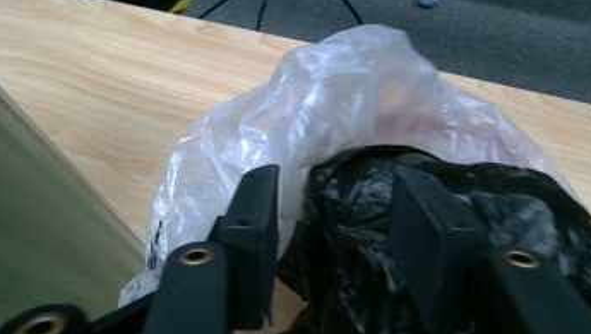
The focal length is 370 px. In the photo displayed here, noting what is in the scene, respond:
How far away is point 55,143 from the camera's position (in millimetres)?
335

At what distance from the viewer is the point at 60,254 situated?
156mm

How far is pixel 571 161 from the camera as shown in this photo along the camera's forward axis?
10.71 inches

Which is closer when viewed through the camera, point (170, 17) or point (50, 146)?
point (50, 146)

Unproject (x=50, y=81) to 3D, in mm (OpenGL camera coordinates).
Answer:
(-246, 86, -378)

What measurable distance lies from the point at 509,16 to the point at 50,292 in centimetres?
149.2

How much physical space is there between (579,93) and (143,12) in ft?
3.944

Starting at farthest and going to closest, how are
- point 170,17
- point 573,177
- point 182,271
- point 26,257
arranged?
1. point 170,17
2. point 573,177
3. point 26,257
4. point 182,271

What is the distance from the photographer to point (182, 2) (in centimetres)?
142.4

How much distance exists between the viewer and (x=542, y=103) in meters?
0.301

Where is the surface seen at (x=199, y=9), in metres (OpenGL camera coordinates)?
(-0.362, 0.597, -1.420)

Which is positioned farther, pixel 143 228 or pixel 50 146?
pixel 143 228

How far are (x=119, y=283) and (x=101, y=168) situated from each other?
0.145 m

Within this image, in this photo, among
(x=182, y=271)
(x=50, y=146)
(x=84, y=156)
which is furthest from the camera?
(x=84, y=156)

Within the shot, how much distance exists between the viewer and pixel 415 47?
1.222m

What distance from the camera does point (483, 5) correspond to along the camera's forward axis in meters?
1.291

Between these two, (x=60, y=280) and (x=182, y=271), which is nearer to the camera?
(x=182, y=271)

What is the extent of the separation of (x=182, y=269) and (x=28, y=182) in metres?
0.115

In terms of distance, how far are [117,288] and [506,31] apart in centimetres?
139.0

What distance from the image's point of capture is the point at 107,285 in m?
0.190

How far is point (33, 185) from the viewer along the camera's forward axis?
0.477 feet

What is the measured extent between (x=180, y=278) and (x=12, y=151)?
11.7cm

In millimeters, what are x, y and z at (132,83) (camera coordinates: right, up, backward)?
(-157, 81, -364)
